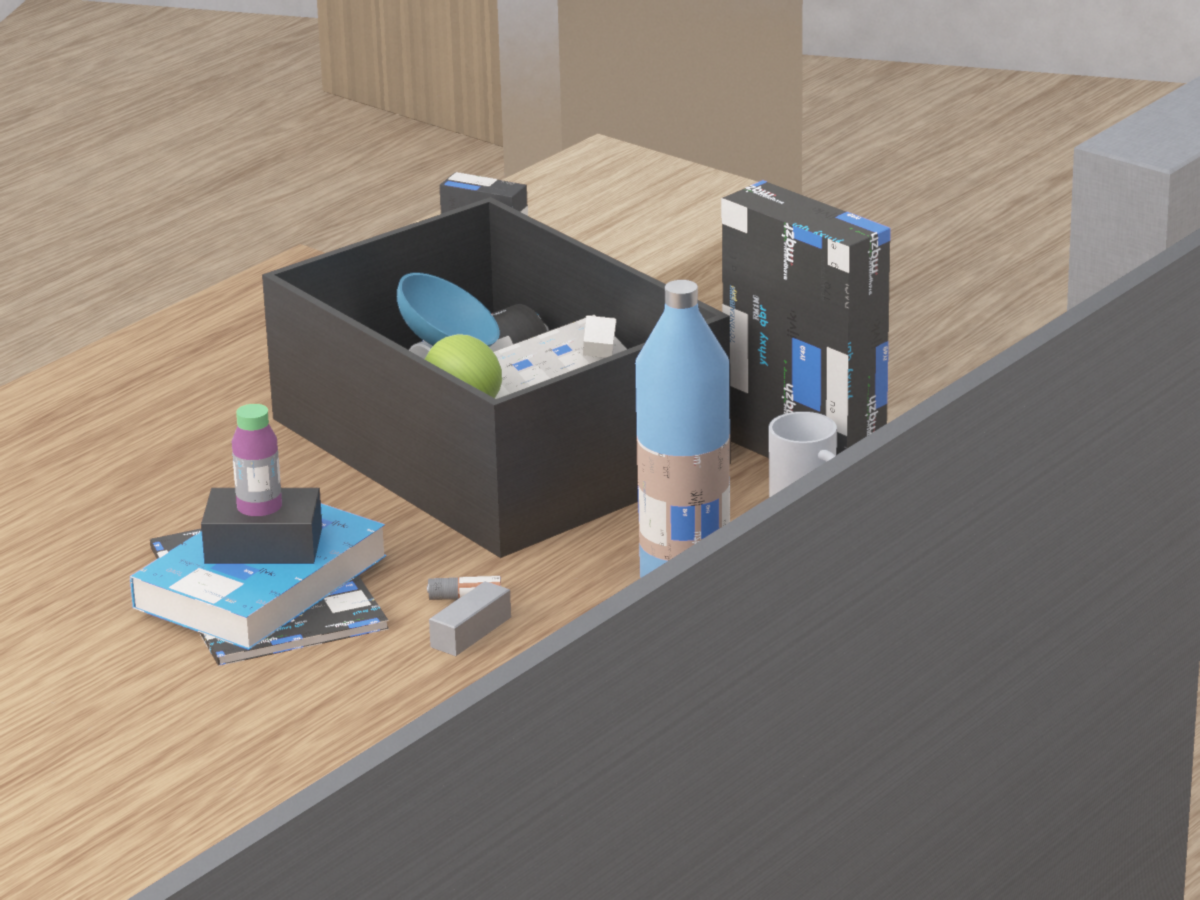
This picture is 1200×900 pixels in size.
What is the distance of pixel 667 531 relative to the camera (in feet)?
10.953

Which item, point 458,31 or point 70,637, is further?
point 458,31

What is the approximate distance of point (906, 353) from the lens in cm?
587.5

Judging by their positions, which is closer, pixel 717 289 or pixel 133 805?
pixel 133 805

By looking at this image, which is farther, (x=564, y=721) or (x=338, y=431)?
(x=338, y=431)

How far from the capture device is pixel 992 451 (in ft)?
9.970

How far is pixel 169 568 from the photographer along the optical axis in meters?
3.350

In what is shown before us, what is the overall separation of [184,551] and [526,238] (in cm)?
59.8

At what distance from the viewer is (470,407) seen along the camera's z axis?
340.2 centimetres

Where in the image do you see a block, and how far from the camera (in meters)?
(470, 618), 3.284 meters

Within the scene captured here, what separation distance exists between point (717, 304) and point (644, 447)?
5.809 ft

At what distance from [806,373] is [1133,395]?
42.5 centimetres

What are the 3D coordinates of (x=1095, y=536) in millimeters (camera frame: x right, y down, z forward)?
(459, 80, 3234)

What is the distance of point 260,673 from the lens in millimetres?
3264

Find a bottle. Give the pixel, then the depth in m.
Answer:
(256, 462), 3.317 m

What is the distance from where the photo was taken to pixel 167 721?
10.476ft

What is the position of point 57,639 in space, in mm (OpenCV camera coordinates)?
(-517, 181, 3328)

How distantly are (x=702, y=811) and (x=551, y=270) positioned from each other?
3.403 ft

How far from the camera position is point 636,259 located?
497.3 cm
